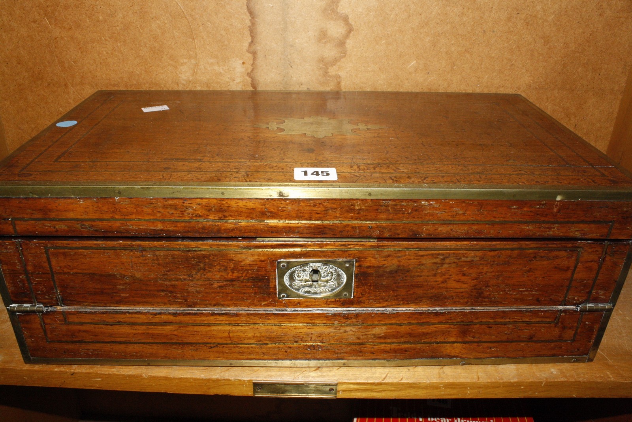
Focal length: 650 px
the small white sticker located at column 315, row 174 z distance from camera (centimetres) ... 56.7
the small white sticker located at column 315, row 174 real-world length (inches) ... 1.5
